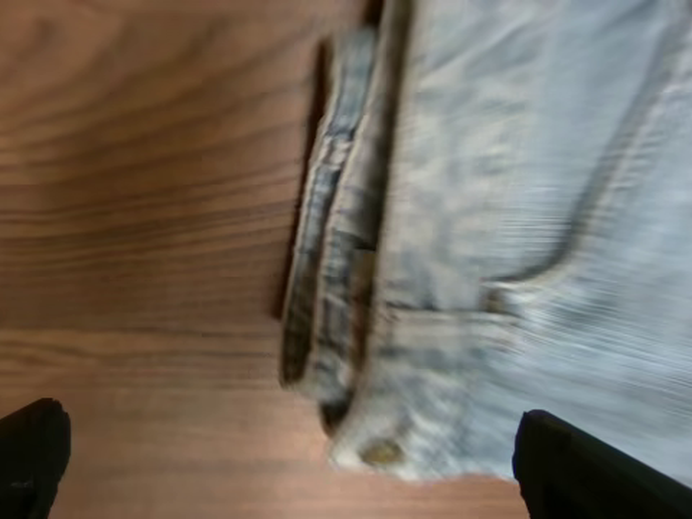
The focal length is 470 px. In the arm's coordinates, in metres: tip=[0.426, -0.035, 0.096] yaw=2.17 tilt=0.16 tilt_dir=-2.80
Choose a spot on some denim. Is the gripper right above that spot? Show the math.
Denim: at (564, 247)
Spot straight below the gripper: (283, 267)
Offset right in the picture ≈ 0.119 m
Offset up in the picture ≈ 0.009 m
Picture right, in the arm's axes = (cos(yaw), sin(yaw)) = (cos(2.17), sin(2.17)) = (-0.564, 0.826)
Picture up, in the arm's axes = (-sin(yaw), cos(yaw)) = (-0.826, -0.564)
Move = offset right · picture right + offset up · picture up = 0.119 · (-0.564, 0.826) + 0.009 · (-0.826, -0.564) = (-0.075, 0.093) m
Goal = tip + move = (0.426, -0.035) + (-0.075, 0.093) = (0.351, 0.058) m
Distance to move = √((-0.075)² + 0.093²) = 0.119 m
Lined up (within 0.02 m)? 0.119 ≥ 0.02, so no
